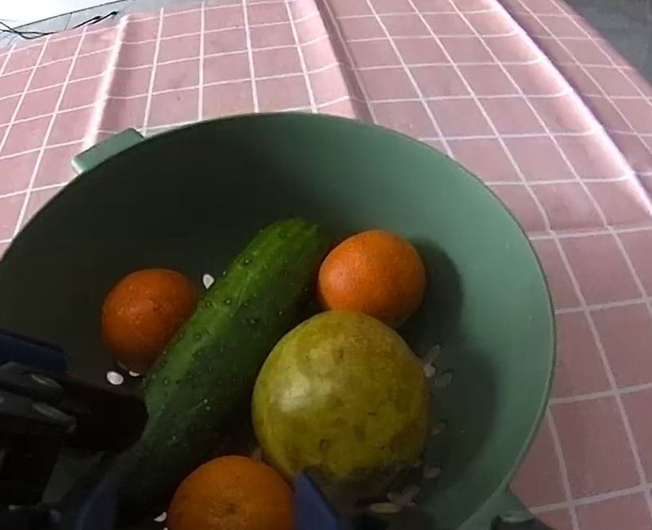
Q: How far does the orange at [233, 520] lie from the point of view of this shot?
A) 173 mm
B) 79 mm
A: A
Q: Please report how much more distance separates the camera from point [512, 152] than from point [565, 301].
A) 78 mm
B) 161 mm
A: A
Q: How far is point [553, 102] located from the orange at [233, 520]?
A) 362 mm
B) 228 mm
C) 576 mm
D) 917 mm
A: A
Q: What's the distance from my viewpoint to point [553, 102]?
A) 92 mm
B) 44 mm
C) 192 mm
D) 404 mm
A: D
